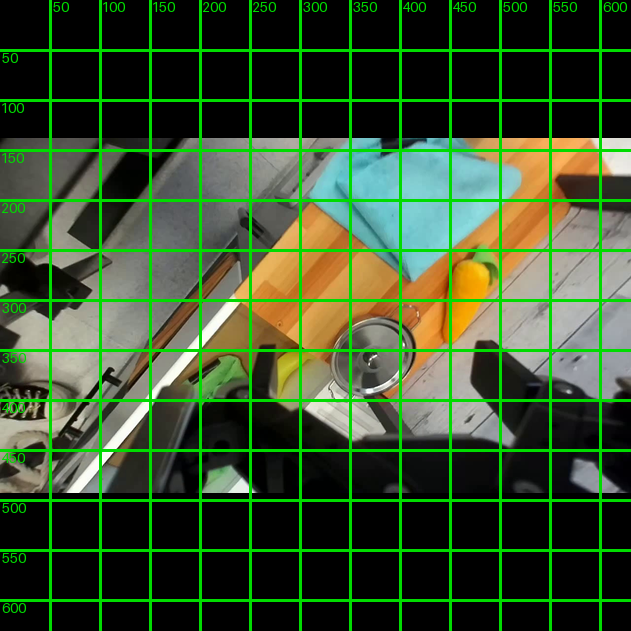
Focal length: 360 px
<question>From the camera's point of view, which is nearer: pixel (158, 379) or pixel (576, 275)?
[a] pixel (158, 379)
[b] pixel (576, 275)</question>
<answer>b</answer>
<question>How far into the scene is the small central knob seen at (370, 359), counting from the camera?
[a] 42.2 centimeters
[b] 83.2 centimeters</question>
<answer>a</answer>
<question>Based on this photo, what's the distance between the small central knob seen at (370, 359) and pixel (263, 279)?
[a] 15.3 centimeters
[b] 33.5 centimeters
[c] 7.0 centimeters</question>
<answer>a</answer>
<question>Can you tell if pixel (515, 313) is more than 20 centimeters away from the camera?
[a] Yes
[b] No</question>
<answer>a</answer>
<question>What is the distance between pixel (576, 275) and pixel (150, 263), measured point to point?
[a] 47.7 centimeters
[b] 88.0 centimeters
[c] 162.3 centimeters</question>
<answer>b</answer>
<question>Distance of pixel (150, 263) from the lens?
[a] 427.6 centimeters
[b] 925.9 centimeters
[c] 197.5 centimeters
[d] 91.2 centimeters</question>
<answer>d</answer>
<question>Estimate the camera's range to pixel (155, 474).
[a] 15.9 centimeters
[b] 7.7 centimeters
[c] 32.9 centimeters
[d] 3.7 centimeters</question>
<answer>b</answer>
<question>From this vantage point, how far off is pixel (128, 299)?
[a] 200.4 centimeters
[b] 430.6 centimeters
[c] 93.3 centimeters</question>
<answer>c</answer>
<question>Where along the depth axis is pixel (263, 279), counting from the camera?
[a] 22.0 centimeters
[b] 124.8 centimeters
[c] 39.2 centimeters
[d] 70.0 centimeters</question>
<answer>c</answer>
